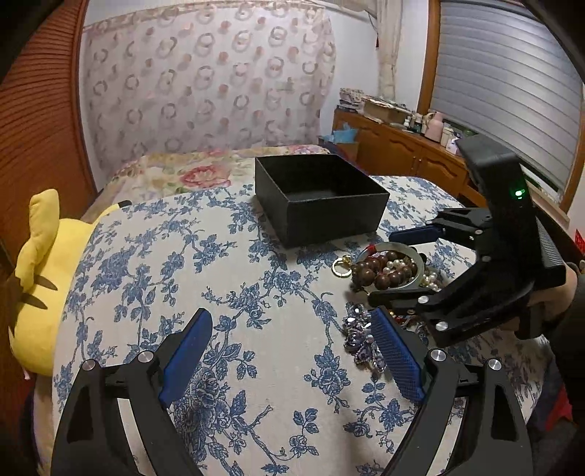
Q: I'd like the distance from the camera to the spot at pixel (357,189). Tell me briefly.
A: The depth of the spot at pixel (357,189) is 11.5 inches.
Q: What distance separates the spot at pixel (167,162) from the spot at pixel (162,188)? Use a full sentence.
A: A straight line from the spot at pixel (167,162) to the spot at pixel (162,188) would be 12.3 inches long.
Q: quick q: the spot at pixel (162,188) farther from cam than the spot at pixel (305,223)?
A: yes
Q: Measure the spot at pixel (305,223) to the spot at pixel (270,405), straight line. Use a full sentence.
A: The direct distance between the spot at pixel (305,223) and the spot at pixel (270,405) works out to 6.4 inches.
